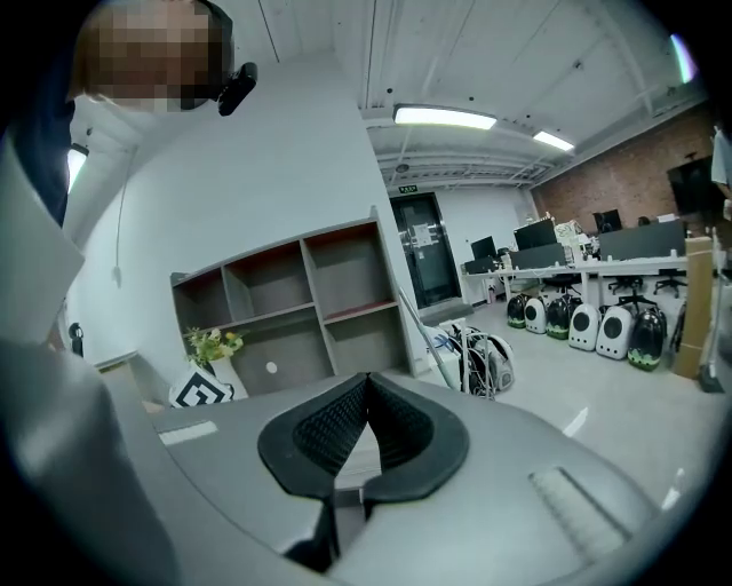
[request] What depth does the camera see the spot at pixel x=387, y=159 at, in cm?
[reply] 217.3 centimetres.
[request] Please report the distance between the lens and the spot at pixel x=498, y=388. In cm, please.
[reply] 104.7 centimetres.
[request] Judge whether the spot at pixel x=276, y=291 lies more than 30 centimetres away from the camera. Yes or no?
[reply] Yes.
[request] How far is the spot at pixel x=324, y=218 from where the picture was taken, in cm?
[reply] 63.8 centimetres.
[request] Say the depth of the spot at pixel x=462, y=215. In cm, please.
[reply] 344.6 centimetres.
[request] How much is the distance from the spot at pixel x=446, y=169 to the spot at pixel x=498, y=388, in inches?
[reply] 149.0 inches.
